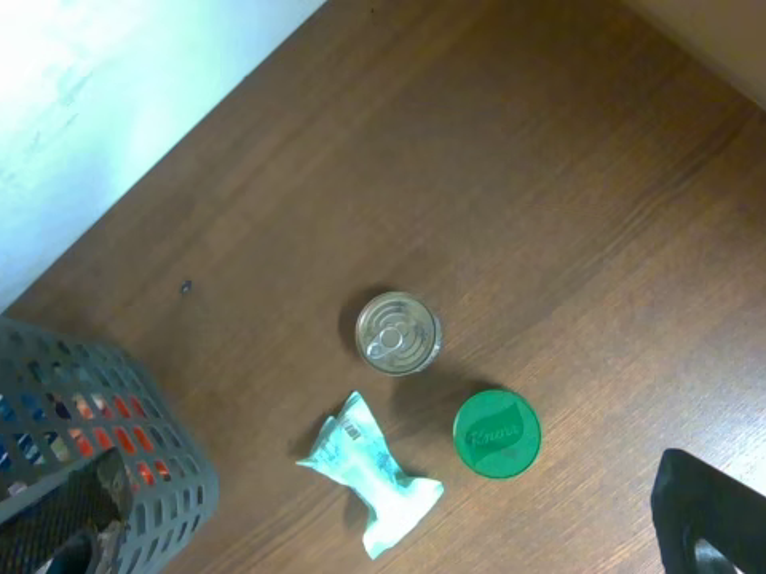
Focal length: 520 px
### How wide must the gripper open to fit around the green-lidded jar at (497, 429)? Tell me briefly.
Probably around 6.5 cm.

### Compute the depth of the green-lidded jar at (497, 429) in camera coordinates. Tell me briefly.
Somewhere near 38.8 cm.

